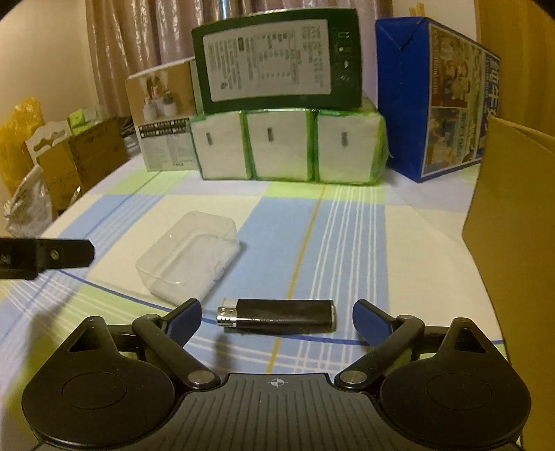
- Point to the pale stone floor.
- I don't see a pale stone floor.
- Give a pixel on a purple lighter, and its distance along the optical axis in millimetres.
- I can't spot any purple lighter.
- What distance separates the point at column 384, row 82 from the point at column 170, row 33? Use a full sentence.
- A straight line from the point at column 384, row 82 to the point at column 170, row 33 would be 1359 millimeters long.
- How far off is the blue carton at column 434, row 94 from the point at column 137, row 257? Use a full sentence.
- The real-world distance between the point at column 137, row 257 and the blue carton at column 434, row 94 is approximately 394 millimeters.
